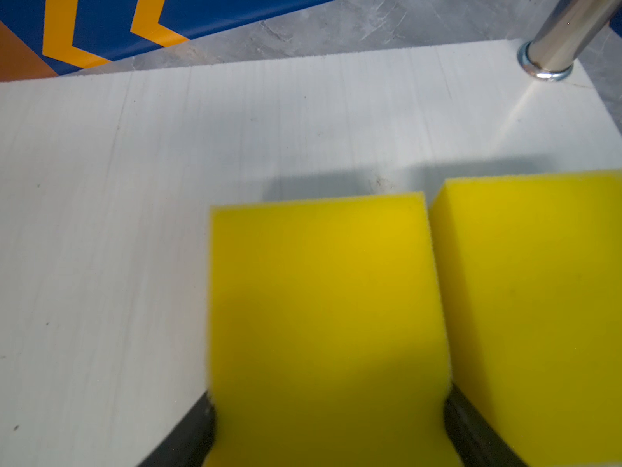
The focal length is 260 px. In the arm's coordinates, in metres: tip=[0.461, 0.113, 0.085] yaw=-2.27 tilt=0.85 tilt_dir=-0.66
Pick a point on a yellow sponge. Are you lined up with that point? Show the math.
Yellow sponge: at (327, 302)
Where the gripper would land if lowered vertically: (333, 375)
Error right in the image ~ -0.001 m
Error up in the image ~ 0.021 m
Image right, in the arm's axes = (cos(yaw), sin(yaw)) = (cos(-2.27), sin(-2.27)) = (-0.644, -0.765)
Image up, in the arm's axes = (-sin(yaw), cos(yaw)) = (0.765, -0.644)
Move = error right * image right + error up * image up = -0.001 * (-0.644, -0.765) + 0.021 * (0.765, -0.644) = (0.017, -0.013) m
New position = tip + move = (0.461, 0.113) + (0.017, -0.013) = (0.478, 0.100) m
Distance to move = sqrt(0.017**2 + (-0.013)**2) = 0.021 m
Lined up (within 0.02 m)? 0.021 >= 0.02, so no
